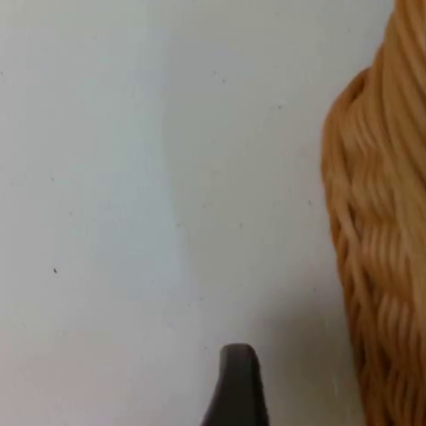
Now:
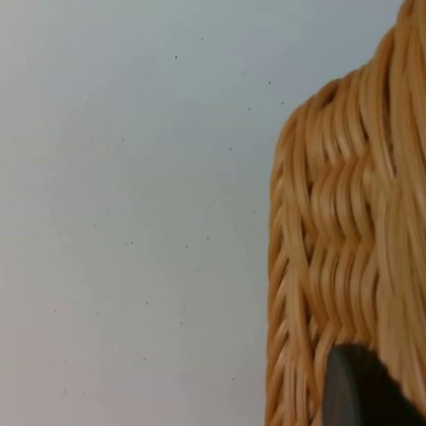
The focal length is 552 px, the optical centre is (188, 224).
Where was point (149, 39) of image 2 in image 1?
out of view
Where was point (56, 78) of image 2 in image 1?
out of view
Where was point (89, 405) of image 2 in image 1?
hidden
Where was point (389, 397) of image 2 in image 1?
on the gripper
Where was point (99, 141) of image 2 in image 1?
out of view
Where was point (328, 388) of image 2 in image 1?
on the gripper
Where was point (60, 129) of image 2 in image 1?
out of view
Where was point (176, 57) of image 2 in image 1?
out of view
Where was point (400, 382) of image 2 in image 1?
on the gripper
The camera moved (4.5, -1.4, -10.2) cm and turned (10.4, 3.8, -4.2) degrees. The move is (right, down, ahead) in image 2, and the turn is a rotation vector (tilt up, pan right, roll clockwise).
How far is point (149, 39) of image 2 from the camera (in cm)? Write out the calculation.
Match in image 1: out of view, so can't triangulate
Depth by eye ~ 30.5 cm
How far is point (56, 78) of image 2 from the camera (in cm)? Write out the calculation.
Match in image 1: out of view, so can't triangulate
Depth by eye ~ 27.6 cm
